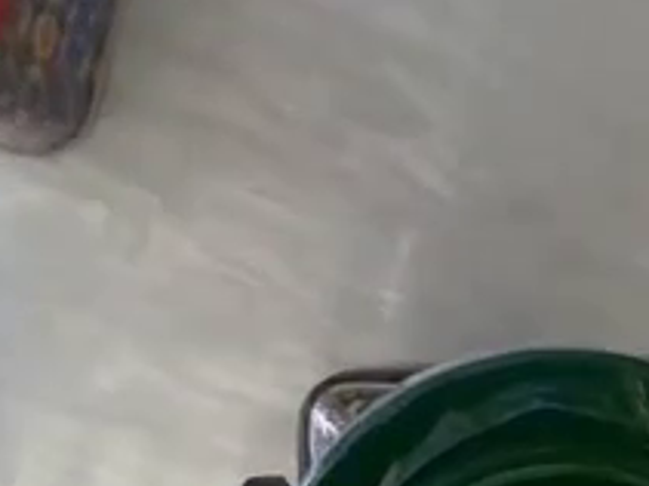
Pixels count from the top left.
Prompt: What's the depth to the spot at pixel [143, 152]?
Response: About 20.7 centimetres

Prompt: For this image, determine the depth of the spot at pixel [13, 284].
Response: About 20.7 centimetres

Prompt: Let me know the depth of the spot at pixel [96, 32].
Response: About 18.8 centimetres

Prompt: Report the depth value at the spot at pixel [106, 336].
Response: About 20.3 centimetres

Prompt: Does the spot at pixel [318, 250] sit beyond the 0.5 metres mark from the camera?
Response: No

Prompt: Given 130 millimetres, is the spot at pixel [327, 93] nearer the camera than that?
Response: No

